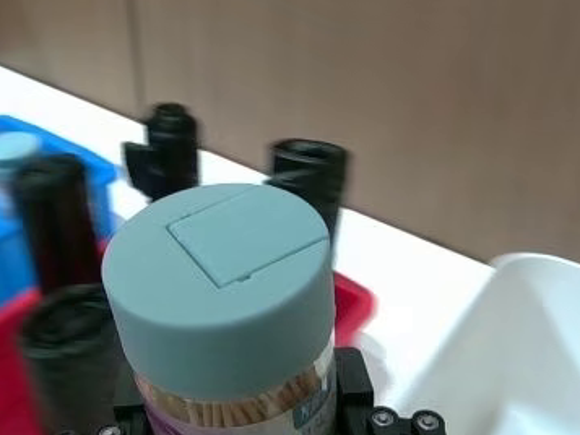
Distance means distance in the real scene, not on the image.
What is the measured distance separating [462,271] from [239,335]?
458mm

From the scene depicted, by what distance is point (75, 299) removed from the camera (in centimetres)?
25.4

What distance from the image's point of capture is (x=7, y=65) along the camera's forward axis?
84.9cm

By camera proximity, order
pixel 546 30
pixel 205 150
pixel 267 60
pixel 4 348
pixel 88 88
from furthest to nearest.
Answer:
pixel 88 88 > pixel 205 150 > pixel 267 60 > pixel 546 30 > pixel 4 348

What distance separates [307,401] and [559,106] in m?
0.387

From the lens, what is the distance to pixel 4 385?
38.7 cm

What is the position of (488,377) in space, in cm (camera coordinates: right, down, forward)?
(11.7, 9.5, 39.9)

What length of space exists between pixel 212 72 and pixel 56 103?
0.253 meters

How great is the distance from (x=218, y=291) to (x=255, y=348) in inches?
0.46

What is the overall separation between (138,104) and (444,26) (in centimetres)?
38.2

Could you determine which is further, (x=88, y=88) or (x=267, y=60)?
(x=88, y=88)

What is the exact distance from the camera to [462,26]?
46.4 centimetres

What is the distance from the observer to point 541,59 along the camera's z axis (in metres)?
0.443

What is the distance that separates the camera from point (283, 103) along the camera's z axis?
0.597 metres

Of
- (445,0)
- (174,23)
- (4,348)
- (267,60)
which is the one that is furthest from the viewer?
(174,23)

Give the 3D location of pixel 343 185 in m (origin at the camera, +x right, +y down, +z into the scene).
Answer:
(0.029, -0.018, 0.359)

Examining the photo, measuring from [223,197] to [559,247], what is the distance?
43.5cm

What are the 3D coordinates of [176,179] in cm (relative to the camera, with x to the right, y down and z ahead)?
(-7.3, -2.5, 40.4)

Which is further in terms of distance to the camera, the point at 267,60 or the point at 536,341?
the point at 267,60

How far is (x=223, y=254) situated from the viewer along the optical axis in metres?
0.119

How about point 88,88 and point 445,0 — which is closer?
point 445,0

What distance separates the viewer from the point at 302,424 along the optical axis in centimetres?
13.2

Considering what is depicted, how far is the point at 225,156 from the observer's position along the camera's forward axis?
678 mm
